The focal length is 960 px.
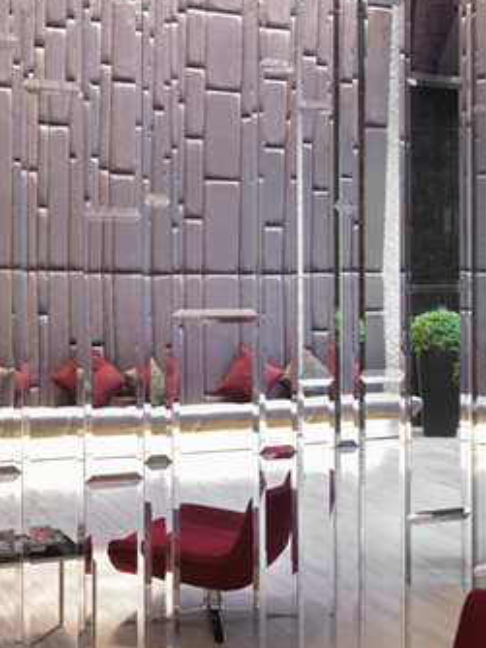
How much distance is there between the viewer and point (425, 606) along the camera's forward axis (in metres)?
3.42

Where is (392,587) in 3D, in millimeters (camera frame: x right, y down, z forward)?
(526, 930, 3370)

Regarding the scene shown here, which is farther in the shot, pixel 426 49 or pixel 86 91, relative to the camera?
pixel 426 49

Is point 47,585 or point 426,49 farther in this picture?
point 426,49

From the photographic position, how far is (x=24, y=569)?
2.83m

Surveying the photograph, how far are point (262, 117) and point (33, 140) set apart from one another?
0.75 meters

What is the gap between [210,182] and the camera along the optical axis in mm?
3036

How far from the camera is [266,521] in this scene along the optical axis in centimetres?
316

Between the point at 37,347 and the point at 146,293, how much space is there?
37cm

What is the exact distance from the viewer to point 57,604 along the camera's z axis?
285 centimetres

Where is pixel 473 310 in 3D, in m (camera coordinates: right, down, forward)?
(0.82, -0.05, 3.43)

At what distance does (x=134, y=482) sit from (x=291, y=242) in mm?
930

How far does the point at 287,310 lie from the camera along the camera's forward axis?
3165mm

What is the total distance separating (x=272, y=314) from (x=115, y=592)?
3.32 ft

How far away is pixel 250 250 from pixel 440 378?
86cm

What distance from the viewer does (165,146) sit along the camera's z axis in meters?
2.98

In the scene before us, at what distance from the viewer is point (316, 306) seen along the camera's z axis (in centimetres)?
321

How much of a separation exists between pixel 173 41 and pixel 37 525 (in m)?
1.53

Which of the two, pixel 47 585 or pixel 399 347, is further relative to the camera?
pixel 399 347

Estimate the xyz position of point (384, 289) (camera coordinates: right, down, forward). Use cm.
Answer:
(49, -12, 332)

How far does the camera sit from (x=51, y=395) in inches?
112
